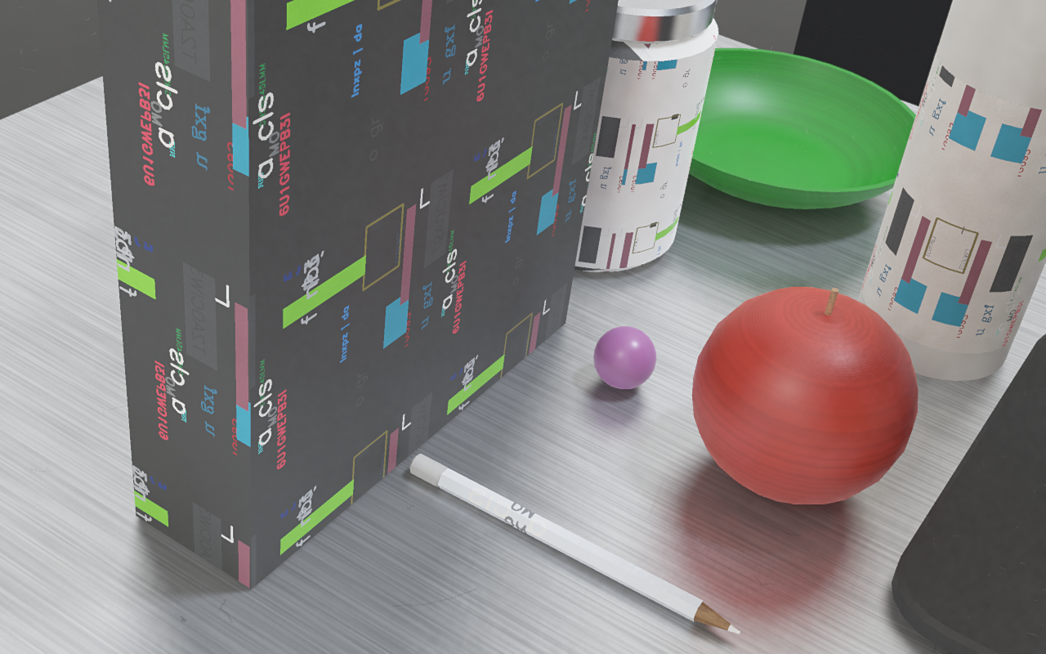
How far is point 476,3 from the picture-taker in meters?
0.421

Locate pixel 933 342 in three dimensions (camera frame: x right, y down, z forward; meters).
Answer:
(0.173, 0.006, 0.582)

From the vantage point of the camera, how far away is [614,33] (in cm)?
55.6

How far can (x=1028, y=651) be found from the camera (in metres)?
0.458

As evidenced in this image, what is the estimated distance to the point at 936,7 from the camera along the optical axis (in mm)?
1958

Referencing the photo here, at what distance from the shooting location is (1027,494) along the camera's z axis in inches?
20.57

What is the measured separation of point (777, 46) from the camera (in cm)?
253.4

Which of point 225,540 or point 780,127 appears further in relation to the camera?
point 780,127

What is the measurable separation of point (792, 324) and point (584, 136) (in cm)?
11.1

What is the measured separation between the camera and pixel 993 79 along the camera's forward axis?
516mm

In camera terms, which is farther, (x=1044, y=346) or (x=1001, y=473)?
(x=1044, y=346)

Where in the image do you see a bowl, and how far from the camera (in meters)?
[797, 132], 0.752 meters

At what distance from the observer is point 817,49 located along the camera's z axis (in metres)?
2.087

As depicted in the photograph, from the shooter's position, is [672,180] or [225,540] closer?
[225,540]

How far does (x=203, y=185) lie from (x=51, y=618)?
15.8 centimetres

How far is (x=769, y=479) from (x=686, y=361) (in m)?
0.104

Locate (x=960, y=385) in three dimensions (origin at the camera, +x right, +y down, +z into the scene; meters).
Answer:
(0.187, 0.025, 0.590)

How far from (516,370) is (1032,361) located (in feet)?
0.735
